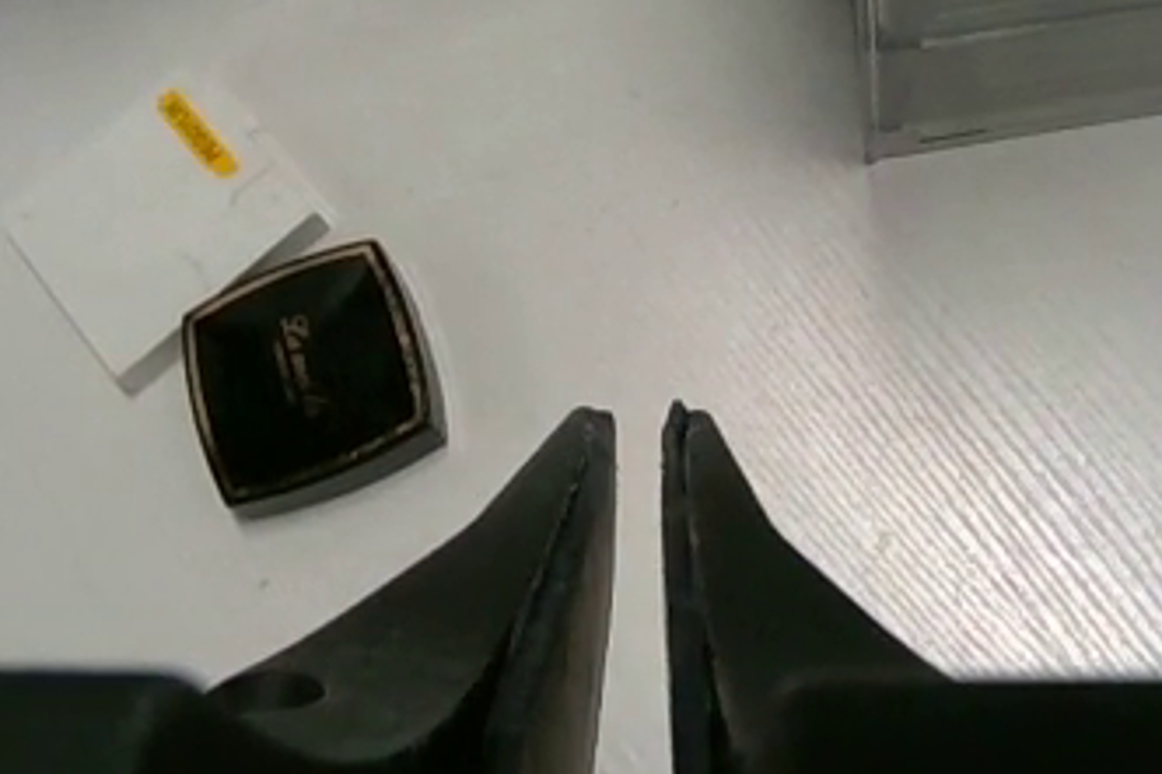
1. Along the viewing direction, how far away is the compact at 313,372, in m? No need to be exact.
0.38 meters
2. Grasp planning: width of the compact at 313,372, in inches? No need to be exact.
3 inches
